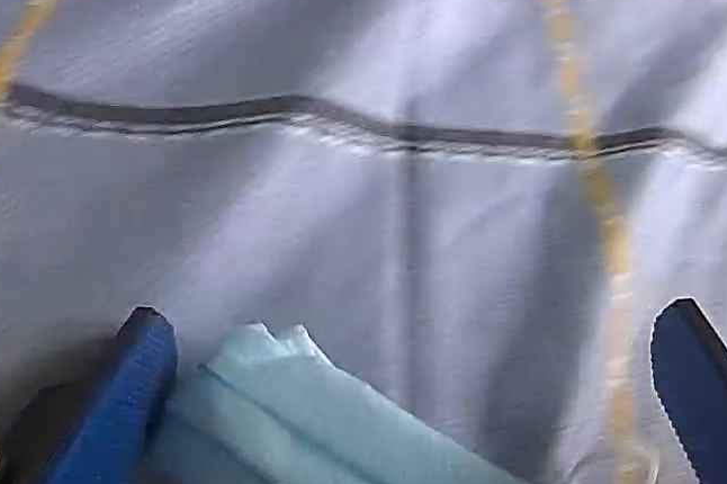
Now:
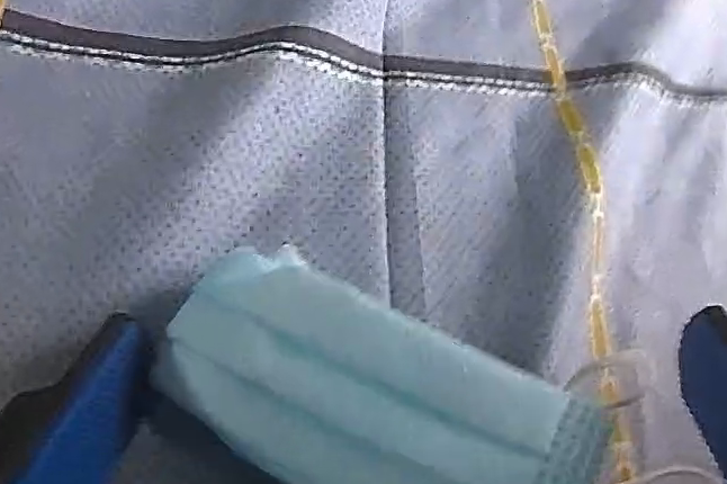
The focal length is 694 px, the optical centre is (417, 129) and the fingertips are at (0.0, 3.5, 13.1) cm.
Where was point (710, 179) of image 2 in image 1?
out of view
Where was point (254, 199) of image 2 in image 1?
[265, 281]
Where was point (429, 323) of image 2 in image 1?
[439, 414]
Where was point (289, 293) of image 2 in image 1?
[297, 381]
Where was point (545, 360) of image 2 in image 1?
[561, 451]
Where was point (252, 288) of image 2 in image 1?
[261, 373]
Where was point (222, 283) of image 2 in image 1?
[230, 364]
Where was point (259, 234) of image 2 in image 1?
[269, 316]
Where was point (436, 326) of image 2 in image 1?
[445, 418]
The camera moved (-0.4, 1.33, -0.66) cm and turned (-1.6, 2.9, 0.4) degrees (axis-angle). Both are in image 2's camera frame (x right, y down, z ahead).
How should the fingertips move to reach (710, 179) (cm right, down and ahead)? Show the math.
Same point in image 1: out of view, so can't triangulate
Depth by eye ≈ 19.7 cm
Right of the camera ≈ 8.9 cm
Down from the camera ≈ 1.5 cm
From the fingertips = (right, down, depth) - fingertips = (8.9, 1.5, 19.7) - (0.0, 3.5, 13.1) = (8.9, -2.0, 6.6) cm
Would the fingertips close on that exact spot? no
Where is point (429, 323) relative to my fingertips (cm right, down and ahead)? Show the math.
Same point in image 1: (439, 414)
Lens distortion: too large to triangulate
Depth by eye ≈ 13.9 cm
Right of the camera = (x - centre x) · depth / focal length = (429 - 417) · 13.9 / 694 = 0.2 cm
Down from the camera = (y - centre y) · depth / focal length = (323 - 129) · 13.9 / 694 = 3.9 cm
From the fingertips = (right, down, depth) - fingertips = (0.2, 3.9, 13.9) - (0.0, 3.5, 13.1) = (0.2, 0.4, 0.8) cm
Would the fingertips close on that exact spot? maybe
